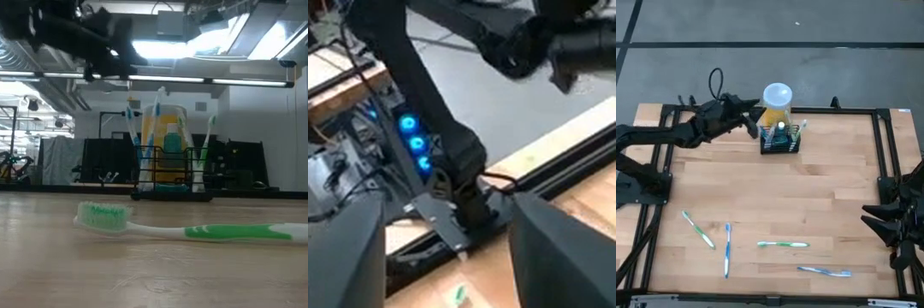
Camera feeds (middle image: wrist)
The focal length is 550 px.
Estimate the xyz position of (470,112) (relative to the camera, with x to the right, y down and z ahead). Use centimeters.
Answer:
(4.5, -27.9, 360.5)

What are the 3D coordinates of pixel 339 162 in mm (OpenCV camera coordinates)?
(-710, 47, 3090)

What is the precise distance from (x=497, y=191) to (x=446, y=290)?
0.636ft

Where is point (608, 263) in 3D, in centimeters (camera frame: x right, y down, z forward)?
(2.0, 1.5, 7.8)

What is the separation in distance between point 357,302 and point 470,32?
0.575 meters

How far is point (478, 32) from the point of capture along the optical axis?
614mm

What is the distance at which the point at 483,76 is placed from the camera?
4.111m

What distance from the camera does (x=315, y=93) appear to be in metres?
2.073

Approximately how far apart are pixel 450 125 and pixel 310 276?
735 millimetres

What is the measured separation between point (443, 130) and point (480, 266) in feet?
0.666

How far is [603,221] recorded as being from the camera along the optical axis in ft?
2.616

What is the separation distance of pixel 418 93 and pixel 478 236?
0.238m

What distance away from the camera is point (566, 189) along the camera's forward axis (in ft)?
2.937

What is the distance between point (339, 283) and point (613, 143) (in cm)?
90.8

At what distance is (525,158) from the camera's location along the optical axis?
1.014m

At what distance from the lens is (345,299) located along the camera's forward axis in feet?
0.211

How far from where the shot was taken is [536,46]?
0.572 m

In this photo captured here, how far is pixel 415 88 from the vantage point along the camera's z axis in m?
0.768
